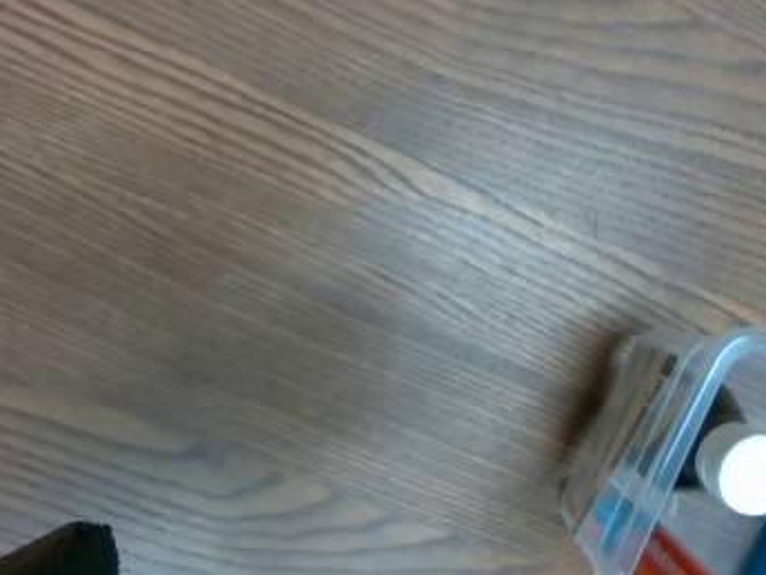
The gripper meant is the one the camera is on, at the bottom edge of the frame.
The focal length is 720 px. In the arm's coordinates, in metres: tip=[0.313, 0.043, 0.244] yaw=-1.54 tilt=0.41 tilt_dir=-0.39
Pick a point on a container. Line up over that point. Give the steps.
Container: at (762, 382)
Where the gripper would land: (364, 337)
Error right in the picture ≈ 0.206 m
Error up in the picture ≈ -0.027 m
Picture right, in the arm's axes = (cos(yaw), sin(yaw)) = (cos(-1.54), sin(-1.54)) = (0.031, -1.000)
Picture up, in the arm's axes = (-sin(yaw), cos(yaw)) = (1.000, 0.031)
Move = error right * picture right + error up * picture up = 0.206 * (0.031, -1.000) + (-0.027) * (1.000, 0.031) = (-0.021, -0.207) m
Goal = tip + move = (0.313, 0.043) + (-0.021, -0.207) = (0.292, -0.164) m
Distance to move = sqrt((-0.021)^2 + (-0.207)^2) = 0.208 m
Lined up before moving (within 0.02 m)? 0.208 >= 0.02, so no
